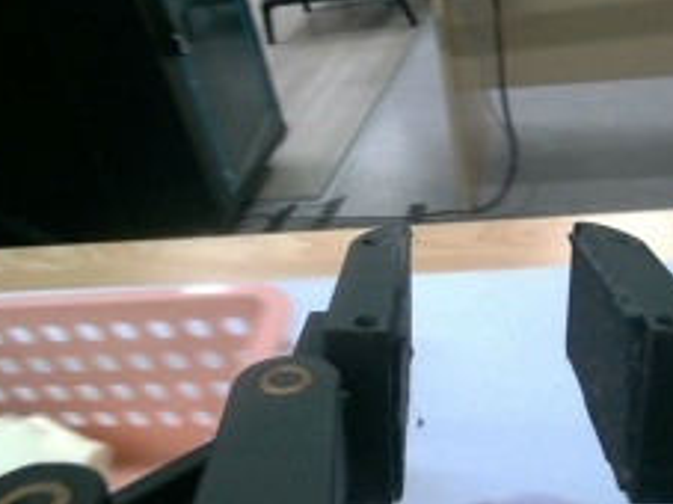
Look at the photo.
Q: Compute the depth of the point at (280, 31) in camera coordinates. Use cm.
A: 365.0
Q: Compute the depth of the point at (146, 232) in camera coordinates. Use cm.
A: 160.3
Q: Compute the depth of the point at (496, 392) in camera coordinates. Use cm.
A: 27.3
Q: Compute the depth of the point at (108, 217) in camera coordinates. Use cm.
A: 152.5
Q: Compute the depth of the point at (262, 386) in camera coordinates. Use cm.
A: 6.9
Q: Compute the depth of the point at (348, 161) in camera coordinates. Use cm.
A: 208.7
